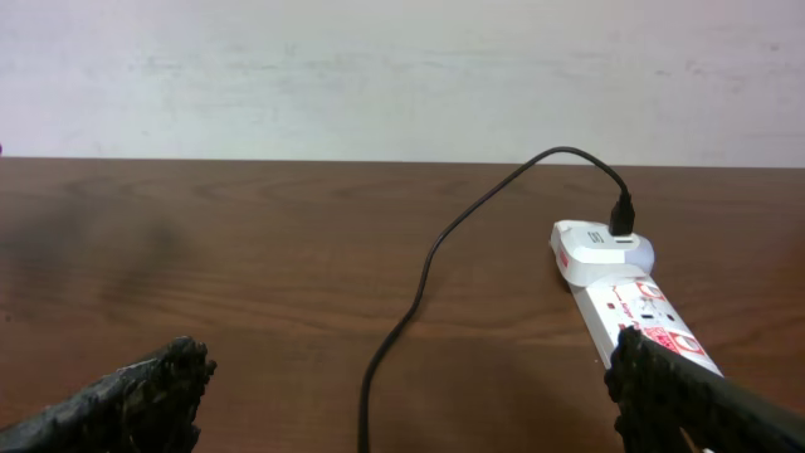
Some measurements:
Give the distance from the end effector fingertips to the black plug at column 621, row 219. [centimetres] -> 29.5 centimeters
Left or right of the gripper: the white adapter at column 605, row 263? -> right
From the fingertips, how far forward (along the gripper axis) is the white adapter at column 605, row 263 in centimetres? -> 20.8 centimeters
